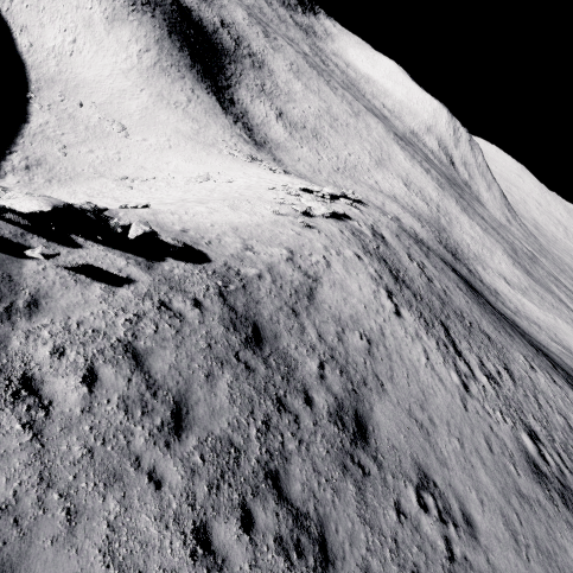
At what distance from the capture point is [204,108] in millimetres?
66667

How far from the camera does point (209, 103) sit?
6908cm

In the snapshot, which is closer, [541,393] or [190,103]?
[541,393]

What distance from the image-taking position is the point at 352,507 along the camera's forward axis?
28.6 ft

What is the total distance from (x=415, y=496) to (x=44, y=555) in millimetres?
9219

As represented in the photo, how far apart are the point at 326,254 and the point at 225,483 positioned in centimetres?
1468

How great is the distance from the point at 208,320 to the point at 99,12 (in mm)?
74882

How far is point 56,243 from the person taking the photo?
10.4 m

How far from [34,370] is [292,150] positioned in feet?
265

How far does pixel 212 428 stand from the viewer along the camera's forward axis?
793cm

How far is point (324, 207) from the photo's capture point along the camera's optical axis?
87.0 ft

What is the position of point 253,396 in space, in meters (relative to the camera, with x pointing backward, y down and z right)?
(-9.36, 2.82, -0.86)

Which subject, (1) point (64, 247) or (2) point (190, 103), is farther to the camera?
(2) point (190, 103)

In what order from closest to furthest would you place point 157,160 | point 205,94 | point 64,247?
1. point 64,247
2. point 157,160
3. point 205,94

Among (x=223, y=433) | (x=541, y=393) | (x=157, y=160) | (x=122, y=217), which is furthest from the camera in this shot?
(x=157, y=160)

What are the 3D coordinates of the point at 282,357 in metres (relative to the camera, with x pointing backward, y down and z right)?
(-11.32, 2.18, -0.14)

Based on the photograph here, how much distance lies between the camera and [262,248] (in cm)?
1721

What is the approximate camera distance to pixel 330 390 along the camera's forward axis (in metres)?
11.5

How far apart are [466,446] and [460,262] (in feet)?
213

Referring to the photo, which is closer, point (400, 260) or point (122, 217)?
point (122, 217)

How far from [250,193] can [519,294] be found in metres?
72.3

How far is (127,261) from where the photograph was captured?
33.7 feet

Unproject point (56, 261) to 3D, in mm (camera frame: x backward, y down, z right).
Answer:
(-9692, -644, -6101)
